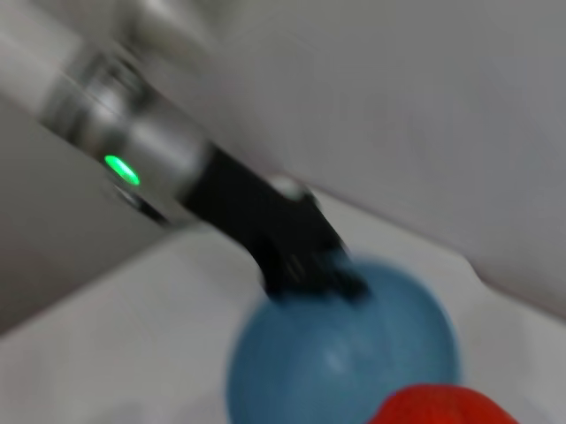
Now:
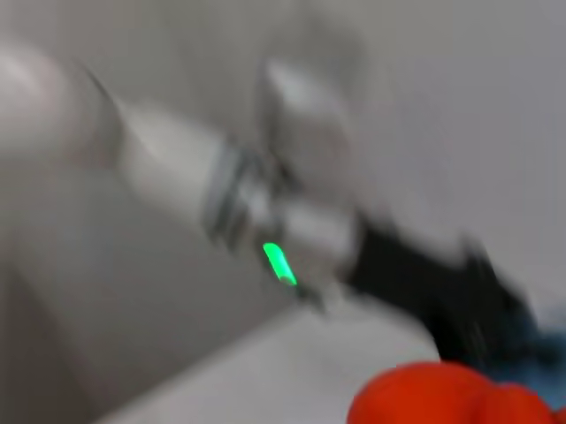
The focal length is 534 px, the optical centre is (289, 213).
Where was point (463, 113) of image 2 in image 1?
[332, 59]
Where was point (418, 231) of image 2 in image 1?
[294, 165]
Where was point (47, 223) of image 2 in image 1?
out of view
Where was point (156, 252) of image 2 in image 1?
[28, 179]
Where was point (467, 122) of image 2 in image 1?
[335, 68]
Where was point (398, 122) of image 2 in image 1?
[274, 60]
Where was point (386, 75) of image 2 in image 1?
[261, 12]
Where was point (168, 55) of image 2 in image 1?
out of view
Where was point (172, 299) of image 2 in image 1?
[49, 227]
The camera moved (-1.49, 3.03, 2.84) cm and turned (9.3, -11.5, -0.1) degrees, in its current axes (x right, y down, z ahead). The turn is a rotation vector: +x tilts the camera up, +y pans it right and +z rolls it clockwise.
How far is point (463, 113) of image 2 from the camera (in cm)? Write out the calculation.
In image 1: (332, 59)
Lens distortion: small
With the camera's turn undone = (332, 59) rotated by (-9.3, 11.5, 0.1) degrees = (440, 146)
Shift in y = 146 - 113 = 33 px
Pixels from centre = 146 - 213 = -67 px
Depth = (focal length × move down - pixels from centre × move ahead) / shift = (534 × 3.03 - (-67) × 2.84) / 33 = (1618.02 - (-190.28)) / 33 = 1808.3 / 33 = 54.8 cm
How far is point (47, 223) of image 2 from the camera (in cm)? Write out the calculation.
In image 1: out of view, so can't triangulate
Depth by eye ≈ 98.9 cm
